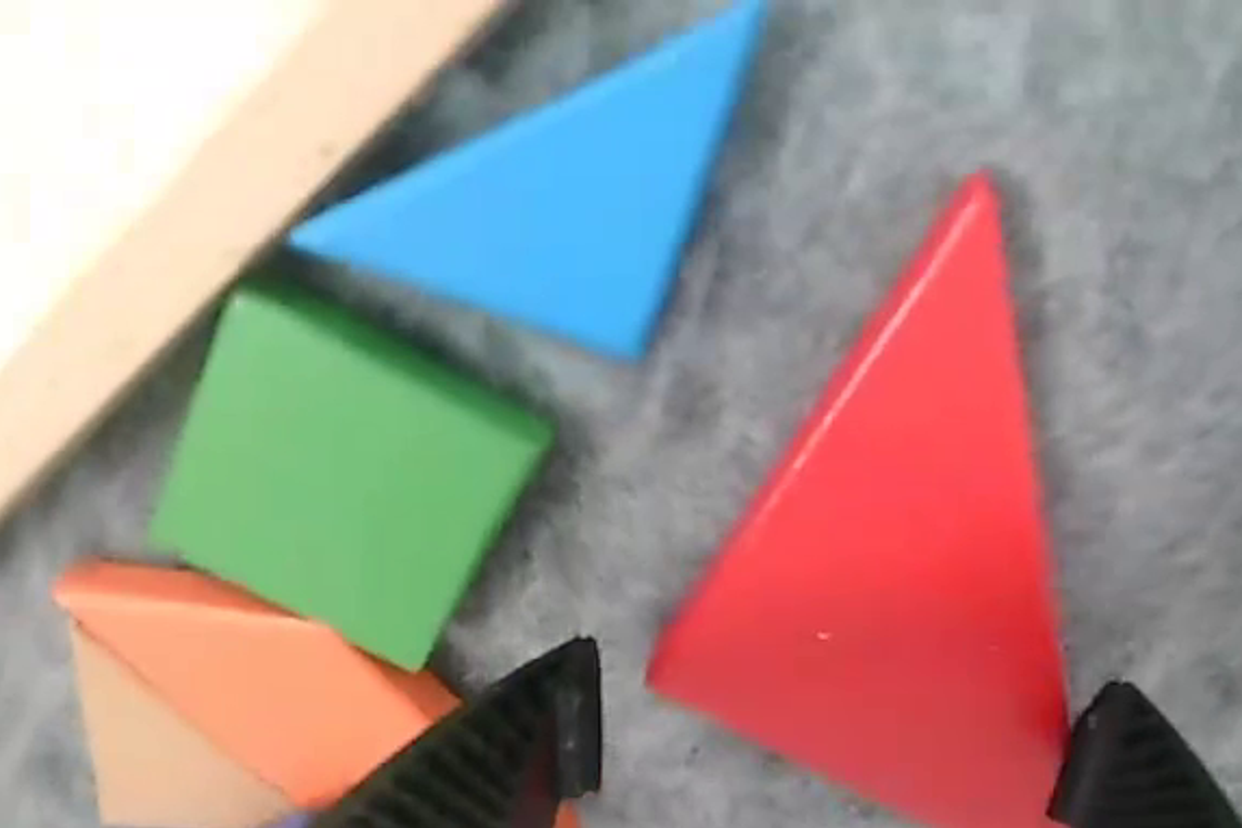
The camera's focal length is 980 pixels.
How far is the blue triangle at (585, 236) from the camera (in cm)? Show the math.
Actual span: about 2.5 cm
Edges: (523, 113), (643, 348)
Apparent span = sqrt((643 - 523)^2 + (348 - 113)^2) = 264 px
Depth = focal length * actual span / apparent span = 980 * 2.5 / 264 = 9.3 cm
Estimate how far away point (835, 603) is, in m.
0.117
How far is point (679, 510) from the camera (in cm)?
12.1
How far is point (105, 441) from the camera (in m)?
0.121
